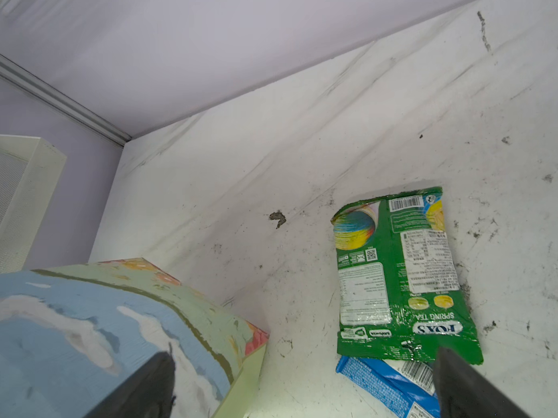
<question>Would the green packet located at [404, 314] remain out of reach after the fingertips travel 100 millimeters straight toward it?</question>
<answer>Yes.</answer>
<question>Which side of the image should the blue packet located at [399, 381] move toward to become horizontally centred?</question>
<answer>left</answer>
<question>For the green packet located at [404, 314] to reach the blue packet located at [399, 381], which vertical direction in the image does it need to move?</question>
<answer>down</answer>
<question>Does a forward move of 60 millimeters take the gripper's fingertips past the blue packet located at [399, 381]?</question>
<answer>No.</answer>
